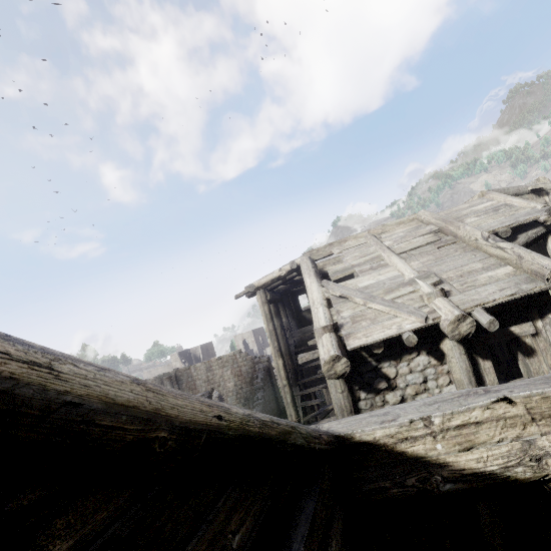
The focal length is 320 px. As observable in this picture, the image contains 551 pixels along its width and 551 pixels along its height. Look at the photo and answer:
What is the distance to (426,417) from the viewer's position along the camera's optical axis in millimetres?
2959

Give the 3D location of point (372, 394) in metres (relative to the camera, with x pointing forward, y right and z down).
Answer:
(6.86, 2.11, 2.59)

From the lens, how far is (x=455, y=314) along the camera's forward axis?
19.7ft

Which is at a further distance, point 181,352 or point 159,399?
point 181,352

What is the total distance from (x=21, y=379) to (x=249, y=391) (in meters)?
33.0

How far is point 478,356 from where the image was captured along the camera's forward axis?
6.70m

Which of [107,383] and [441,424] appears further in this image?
[441,424]

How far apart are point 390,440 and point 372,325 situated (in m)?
4.04

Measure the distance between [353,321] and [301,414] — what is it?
730cm

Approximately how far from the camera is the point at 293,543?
192cm

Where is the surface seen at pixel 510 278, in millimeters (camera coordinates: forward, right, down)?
(6619, 5040, 57)

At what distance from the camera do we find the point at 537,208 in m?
9.12

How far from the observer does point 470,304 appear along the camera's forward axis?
6.30 meters

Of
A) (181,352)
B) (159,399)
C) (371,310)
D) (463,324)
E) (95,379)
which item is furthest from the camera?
(181,352)

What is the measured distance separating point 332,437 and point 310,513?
1.00 metres

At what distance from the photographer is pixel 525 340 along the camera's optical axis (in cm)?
658

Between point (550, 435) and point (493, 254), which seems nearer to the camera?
point (550, 435)

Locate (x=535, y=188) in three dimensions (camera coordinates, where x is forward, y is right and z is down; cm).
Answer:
(1107, 934, -311)

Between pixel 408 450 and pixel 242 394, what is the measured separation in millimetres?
30972

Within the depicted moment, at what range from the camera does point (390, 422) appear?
10.1 ft

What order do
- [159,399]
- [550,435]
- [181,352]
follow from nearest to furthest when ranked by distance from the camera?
[159,399] < [550,435] < [181,352]

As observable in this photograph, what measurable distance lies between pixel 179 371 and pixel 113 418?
34700mm

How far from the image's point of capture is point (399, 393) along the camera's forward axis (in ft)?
22.2
